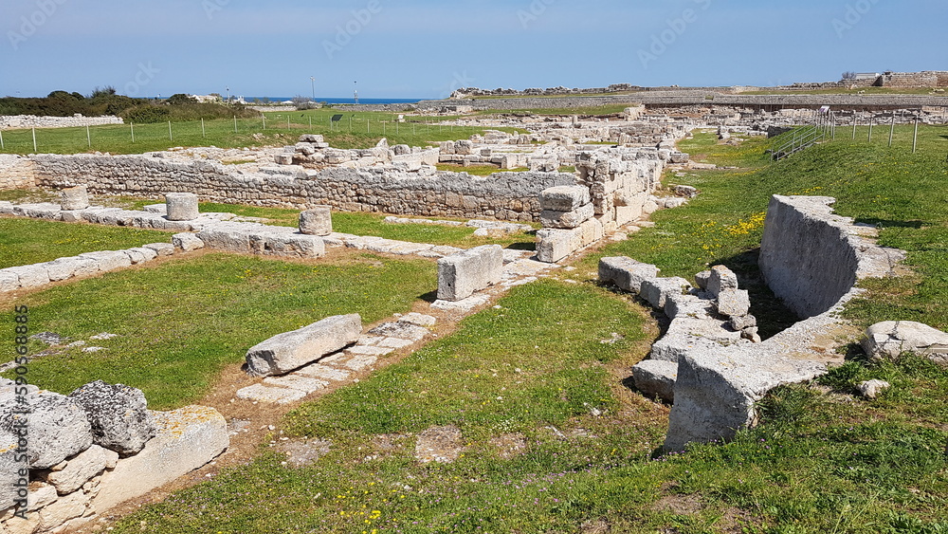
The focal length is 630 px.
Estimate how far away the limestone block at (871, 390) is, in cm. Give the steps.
Opposite edges: (856, 386), (889, 386)
Actual size ≈ 28.2 cm
Size in the image = 889 - 856 = 33 px
Depth = focal length * actual size / size in the image = 630 * 28.2 / 33 = 538.4 cm
